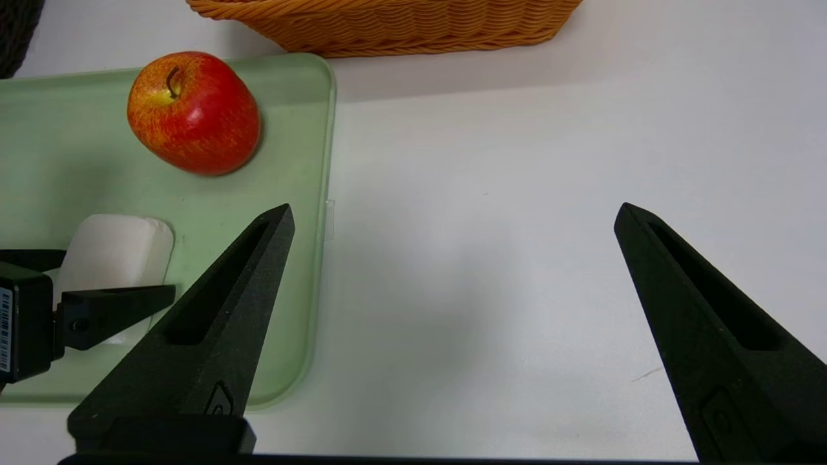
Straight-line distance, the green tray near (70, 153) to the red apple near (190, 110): 17.2 cm.
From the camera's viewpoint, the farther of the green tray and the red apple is the green tray.
